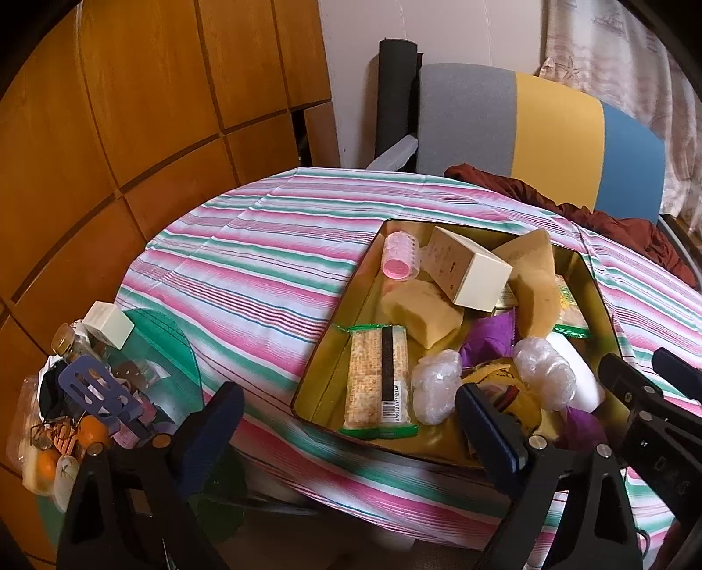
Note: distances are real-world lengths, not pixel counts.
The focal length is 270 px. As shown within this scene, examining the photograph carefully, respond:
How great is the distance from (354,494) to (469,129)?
1.09 metres

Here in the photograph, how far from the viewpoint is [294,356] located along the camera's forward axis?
268 millimetres

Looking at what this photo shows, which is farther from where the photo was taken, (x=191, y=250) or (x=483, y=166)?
(x=483, y=166)

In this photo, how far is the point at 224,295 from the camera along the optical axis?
0.35m

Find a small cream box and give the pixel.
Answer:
[107,325]

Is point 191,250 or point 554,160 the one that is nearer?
point 191,250

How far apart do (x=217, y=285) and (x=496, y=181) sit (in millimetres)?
653

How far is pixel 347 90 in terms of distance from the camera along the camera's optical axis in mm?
1050

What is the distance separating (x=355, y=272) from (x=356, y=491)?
200 mm

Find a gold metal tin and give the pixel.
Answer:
(334, 307)

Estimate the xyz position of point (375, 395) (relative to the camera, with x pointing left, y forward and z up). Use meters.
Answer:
(-0.021, 0.202, -0.069)

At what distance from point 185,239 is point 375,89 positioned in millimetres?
1164

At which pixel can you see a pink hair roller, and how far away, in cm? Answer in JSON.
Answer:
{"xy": [399, 260], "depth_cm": 30.7}

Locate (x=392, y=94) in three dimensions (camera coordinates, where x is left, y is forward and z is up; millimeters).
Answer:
(-185, 866, 896)

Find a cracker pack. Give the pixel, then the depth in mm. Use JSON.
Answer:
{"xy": [378, 378], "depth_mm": 212}

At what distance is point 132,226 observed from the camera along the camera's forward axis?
48.8cm

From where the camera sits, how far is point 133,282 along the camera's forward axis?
41.6cm

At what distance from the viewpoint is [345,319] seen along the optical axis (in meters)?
0.25

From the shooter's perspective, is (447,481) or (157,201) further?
(157,201)

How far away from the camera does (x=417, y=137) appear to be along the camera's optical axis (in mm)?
881

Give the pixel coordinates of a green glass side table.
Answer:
(174, 350)

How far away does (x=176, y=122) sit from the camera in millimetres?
490
